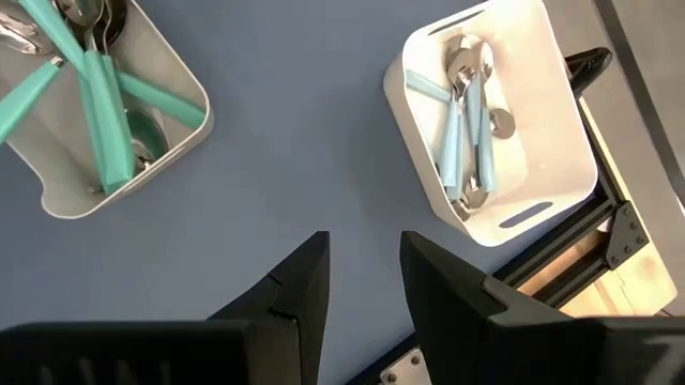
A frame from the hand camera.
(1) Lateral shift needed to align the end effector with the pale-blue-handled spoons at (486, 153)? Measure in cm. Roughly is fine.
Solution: 14 cm right.
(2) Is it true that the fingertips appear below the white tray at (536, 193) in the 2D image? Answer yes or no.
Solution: Yes.
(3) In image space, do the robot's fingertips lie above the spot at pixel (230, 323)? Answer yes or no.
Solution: Yes.
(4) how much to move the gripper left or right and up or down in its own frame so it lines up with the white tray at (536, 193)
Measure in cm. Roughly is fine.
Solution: 20 cm right, 7 cm down.
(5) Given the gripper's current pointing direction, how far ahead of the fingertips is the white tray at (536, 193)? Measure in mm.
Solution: 245 mm.
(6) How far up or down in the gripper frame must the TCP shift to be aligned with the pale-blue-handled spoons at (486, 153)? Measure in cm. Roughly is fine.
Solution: 3 cm down.
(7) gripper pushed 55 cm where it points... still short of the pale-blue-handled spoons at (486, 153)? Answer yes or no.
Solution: No.
